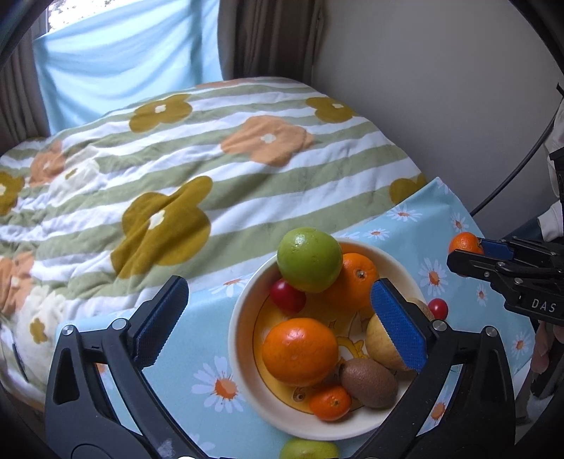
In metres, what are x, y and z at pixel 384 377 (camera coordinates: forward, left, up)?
(0.125, -0.084, -0.131)

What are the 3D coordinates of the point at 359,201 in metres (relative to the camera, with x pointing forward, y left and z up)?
(0.541, -0.205, 0.038)

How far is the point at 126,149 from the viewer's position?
0.568 meters

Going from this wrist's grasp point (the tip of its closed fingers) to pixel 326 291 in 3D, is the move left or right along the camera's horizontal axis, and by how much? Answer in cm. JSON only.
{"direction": "right", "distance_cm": 4.2}

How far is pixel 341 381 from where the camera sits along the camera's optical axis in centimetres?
13.7

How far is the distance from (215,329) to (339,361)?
0.125m

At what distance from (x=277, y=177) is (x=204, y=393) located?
1.638 ft

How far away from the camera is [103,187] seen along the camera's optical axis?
0.481 m

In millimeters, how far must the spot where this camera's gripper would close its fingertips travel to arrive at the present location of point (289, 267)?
35

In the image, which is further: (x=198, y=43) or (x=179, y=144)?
(x=198, y=43)

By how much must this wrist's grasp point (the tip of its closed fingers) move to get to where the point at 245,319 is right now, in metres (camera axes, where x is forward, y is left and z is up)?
(0.039, 0.030, -0.053)

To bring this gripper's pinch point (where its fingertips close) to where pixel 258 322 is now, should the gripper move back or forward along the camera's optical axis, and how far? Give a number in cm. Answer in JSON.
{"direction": "forward", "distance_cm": 5.4}

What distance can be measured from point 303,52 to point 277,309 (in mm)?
1364

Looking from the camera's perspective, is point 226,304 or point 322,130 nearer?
point 226,304

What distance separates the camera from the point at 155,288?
0.351 meters

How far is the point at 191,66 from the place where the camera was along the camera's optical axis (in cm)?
97.8

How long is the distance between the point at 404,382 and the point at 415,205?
0.985 ft

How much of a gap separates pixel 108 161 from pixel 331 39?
3.972 feet

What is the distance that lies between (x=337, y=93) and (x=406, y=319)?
1254 mm

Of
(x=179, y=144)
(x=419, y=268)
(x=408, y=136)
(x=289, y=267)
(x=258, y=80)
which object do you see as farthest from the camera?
(x=258, y=80)

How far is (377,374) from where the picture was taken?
0.418ft

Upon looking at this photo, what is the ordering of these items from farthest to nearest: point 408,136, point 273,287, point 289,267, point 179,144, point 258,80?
point 258,80 → point 408,136 → point 179,144 → point 273,287 → point 289,267

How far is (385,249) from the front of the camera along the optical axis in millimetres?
260

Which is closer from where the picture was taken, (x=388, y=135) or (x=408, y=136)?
(x=408, y=136)

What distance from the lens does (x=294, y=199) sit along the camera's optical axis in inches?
21.20

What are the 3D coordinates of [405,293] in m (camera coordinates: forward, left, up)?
(0.199, -0.137, -0.085)

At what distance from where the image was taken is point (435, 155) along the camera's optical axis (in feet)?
2.311
